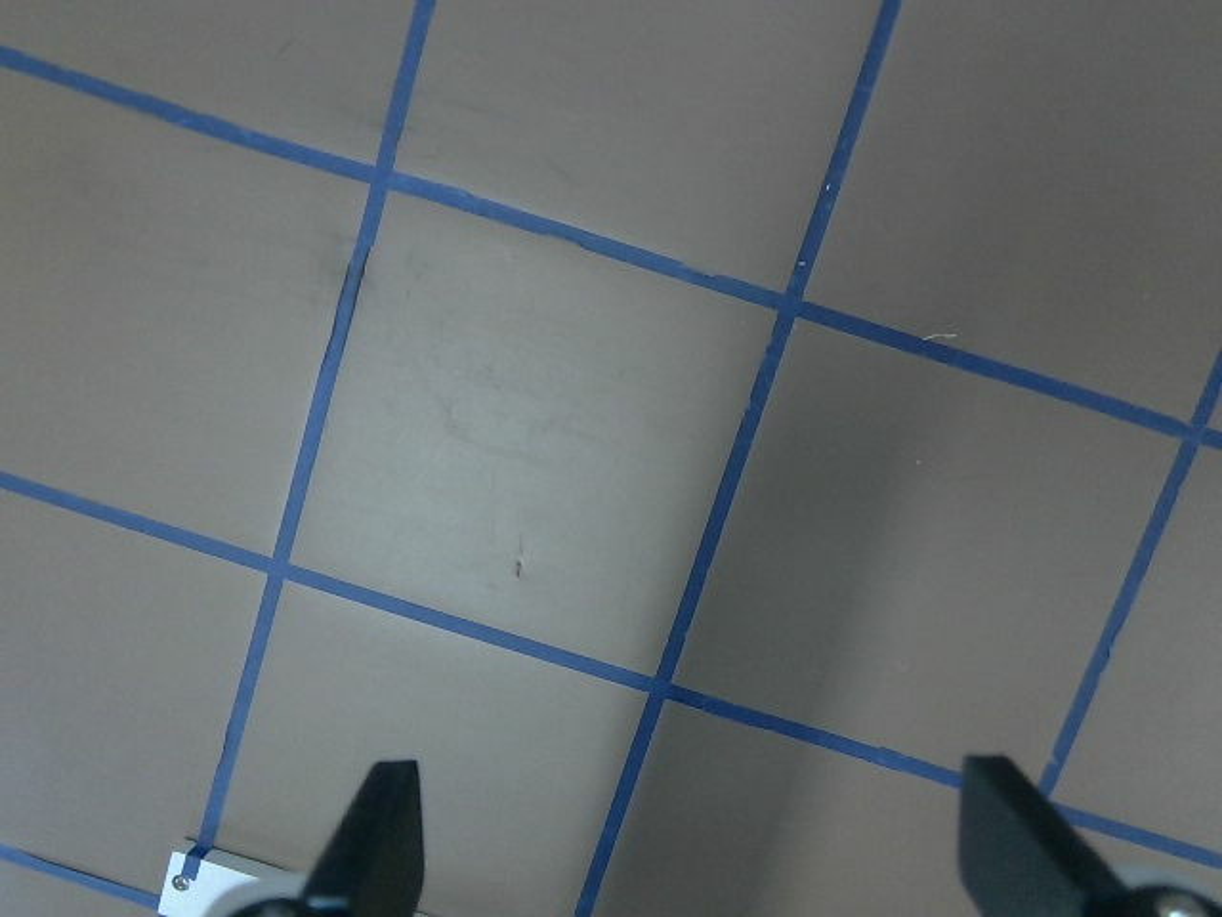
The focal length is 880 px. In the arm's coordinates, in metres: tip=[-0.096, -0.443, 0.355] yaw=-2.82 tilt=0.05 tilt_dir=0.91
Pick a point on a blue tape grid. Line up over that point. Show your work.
Blue tape grid: at (384, 180)
Going straight down, the gripper lands at: (663, 478)
Error right in the image ≈ -0.156 m
Error up in the image ≈ 0.171 m
Image right, in the arm's axes = (cos(yaw), sin(yaw)) = (cos(-2.82), sin(-2.82)) = (-0.949, -0.316)
Image up, in the arm's axes = (-sin(yaw), cos(yaw)) = (0.316, -0.949)
Move = error right · image right + error up · image up = -0.156 · (-0.949, -0.316) + 0.171 · (0.316, -0.949) = (0.202, -0.113) m
New position = tip + move = (-0.096, -0.443) + (0.202, -0.113) = (0.106, -0.556) m
Length of the move = √(0.202² + (-0.113)²) = 0.231 m
Lined up before moving (within 0.02 m)? 0.231 ≥ 0.02, so no
